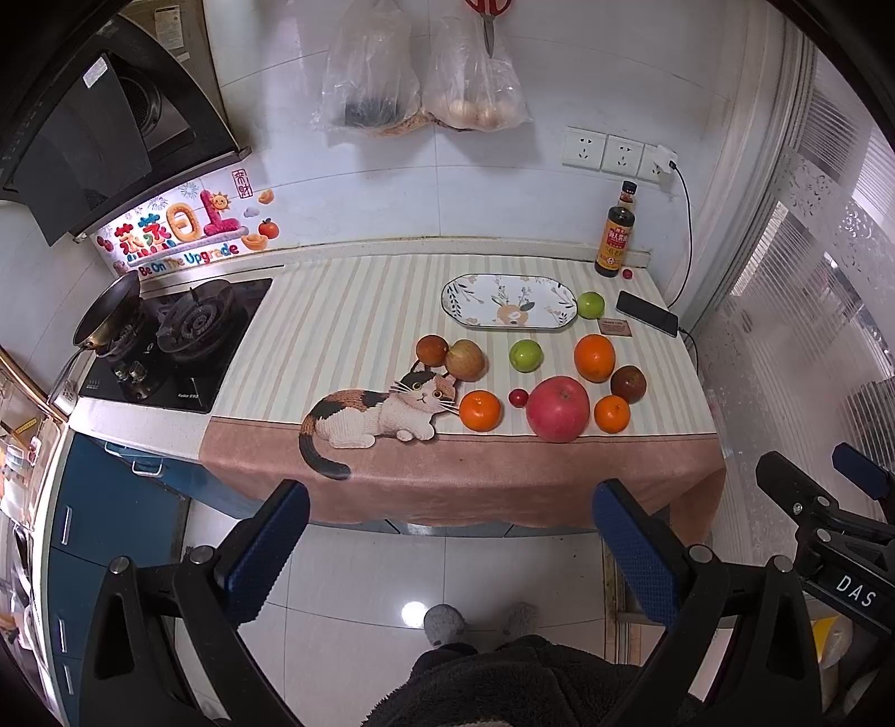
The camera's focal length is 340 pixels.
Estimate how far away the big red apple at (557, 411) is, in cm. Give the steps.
True size ≈ 9.9 cm
Opposite edges: (553, 376), (562, 442)
Size in pixels = √((562 − 553)² + (442 − 376)²) = 67 px
Distance from the camera = focal length × true size / size in pixels = 340 × 9.9 / 67 = 50.2 cm
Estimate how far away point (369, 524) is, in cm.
104.2
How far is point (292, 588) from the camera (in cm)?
99.6
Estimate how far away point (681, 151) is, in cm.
48.6
